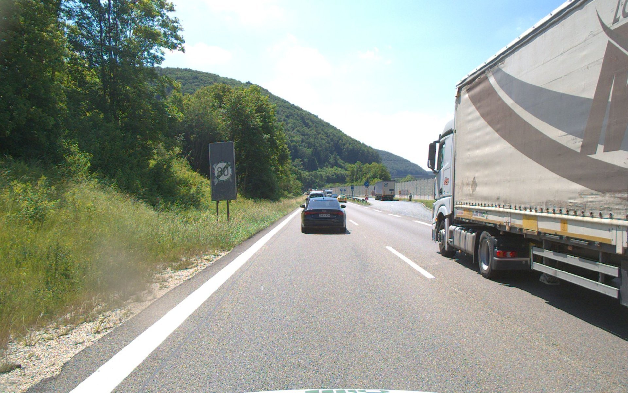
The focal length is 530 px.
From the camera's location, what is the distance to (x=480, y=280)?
980cm

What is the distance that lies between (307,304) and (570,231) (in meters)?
3.66

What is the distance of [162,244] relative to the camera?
1563 centimetres

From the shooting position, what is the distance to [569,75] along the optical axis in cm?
706

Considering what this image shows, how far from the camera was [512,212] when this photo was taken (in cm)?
898

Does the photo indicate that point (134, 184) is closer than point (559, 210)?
No

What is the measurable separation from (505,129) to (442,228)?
17.3ft

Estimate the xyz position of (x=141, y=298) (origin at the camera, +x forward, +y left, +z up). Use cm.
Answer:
(788, 265, -150)

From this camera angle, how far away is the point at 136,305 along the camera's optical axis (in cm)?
753

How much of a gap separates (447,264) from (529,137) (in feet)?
14.6

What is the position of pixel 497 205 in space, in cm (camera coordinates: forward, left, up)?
(969, -326, -21)

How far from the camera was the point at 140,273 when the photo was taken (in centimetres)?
1008

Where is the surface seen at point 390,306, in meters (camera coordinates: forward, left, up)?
(7.35, -0.99, -1.50)

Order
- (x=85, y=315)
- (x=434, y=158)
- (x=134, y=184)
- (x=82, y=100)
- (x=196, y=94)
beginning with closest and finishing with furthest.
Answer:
1. (x=85, y=315)
2. (x=434, y=158)
3. (x=134, y=184)
4. (x=82, y=100)
5. (x=196, y=94)

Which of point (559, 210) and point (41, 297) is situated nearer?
point (559, 210)

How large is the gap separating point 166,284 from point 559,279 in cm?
639

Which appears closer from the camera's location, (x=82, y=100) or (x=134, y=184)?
(x=134, y=184)

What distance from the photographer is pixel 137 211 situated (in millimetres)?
18315

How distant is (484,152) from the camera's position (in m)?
10.5

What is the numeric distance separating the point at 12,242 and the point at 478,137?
9730 millimetres

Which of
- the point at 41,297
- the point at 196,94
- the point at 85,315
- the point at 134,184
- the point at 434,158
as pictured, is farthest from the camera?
the point at 196,94

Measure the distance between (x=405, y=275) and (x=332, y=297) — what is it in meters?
2.68

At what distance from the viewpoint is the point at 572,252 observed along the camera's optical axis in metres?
8.11
